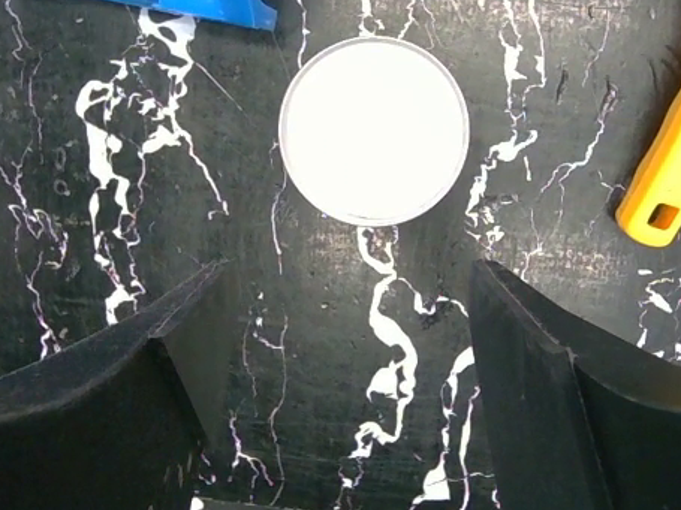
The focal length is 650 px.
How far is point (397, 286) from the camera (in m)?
0.314
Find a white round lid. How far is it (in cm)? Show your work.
Location: (374, 115)
Edge pixels: (280, 131), (467, 131)
Apparent size = 467 − 280 = 187 px
Actual size ≈ 8.5 cm
Depth = focal length × actual size ÷ apparent size = 650 × 8.5 ÷ 187 = 29.5 cm
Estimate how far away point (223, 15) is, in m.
0.241
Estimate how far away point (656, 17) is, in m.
0.283
